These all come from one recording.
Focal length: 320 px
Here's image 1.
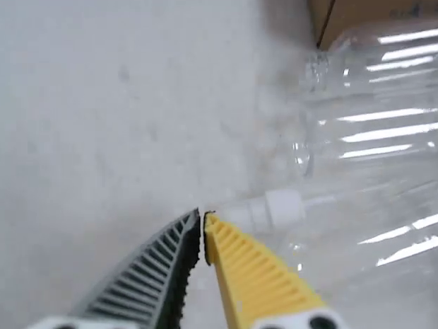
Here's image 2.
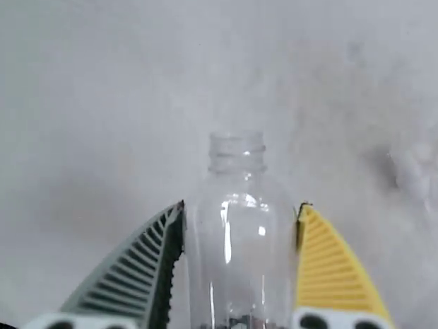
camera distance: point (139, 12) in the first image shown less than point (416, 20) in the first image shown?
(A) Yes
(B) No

(B) No

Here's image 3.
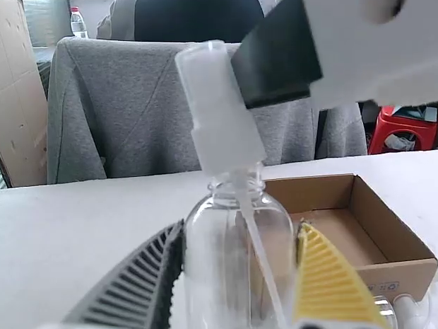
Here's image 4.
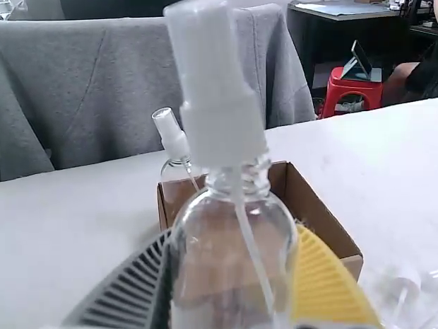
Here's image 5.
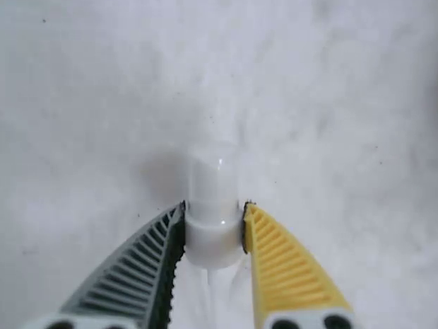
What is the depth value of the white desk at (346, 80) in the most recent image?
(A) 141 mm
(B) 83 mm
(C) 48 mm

(A) 141 mm

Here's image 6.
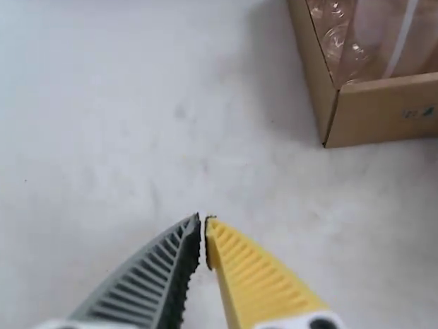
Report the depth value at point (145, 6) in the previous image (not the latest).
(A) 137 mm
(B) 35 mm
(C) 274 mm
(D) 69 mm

(A) 137 mm

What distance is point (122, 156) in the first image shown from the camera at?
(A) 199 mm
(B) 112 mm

(A) 199 mm

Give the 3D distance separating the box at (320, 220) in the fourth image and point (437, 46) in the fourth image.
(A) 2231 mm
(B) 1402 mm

(B) 1402 mm

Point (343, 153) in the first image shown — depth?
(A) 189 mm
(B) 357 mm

(A) 189 mm

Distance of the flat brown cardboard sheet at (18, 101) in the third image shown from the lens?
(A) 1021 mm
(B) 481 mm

(A) 1021 mm

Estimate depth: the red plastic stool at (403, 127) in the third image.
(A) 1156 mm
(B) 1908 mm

(A) 1156 mm

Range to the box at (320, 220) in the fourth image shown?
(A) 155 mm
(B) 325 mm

(B) 325 mm

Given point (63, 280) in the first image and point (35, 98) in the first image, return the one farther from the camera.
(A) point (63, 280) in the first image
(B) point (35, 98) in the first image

(B) point (35, 98) in the first image

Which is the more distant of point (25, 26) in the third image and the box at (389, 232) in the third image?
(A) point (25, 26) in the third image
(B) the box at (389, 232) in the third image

(A) point (25, 26) in the third image

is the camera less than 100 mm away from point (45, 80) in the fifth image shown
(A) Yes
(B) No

(B) No

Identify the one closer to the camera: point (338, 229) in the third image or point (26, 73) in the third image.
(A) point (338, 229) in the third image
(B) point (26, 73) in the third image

(A) point (338, 229) in the third image

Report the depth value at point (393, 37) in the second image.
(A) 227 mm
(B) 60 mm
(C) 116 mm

(A) 227 mm

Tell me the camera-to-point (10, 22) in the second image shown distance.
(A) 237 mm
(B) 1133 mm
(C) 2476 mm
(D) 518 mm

(A) 237 mm

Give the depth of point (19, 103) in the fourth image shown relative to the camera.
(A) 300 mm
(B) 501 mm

(B) 501 mm

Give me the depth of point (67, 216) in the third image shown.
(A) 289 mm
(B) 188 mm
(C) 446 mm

(C) 446 mm

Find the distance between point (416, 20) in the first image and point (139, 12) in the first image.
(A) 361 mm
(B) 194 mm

(B) 194 mm

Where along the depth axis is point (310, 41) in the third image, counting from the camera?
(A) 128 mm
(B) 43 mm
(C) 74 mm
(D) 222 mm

(C) 74 mm

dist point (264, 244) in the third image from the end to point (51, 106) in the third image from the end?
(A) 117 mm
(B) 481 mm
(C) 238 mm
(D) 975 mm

(B) 481 mm

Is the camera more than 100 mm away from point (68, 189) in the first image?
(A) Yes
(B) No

(A) Yes

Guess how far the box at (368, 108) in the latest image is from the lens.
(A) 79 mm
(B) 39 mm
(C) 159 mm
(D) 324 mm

(C) 159 mm

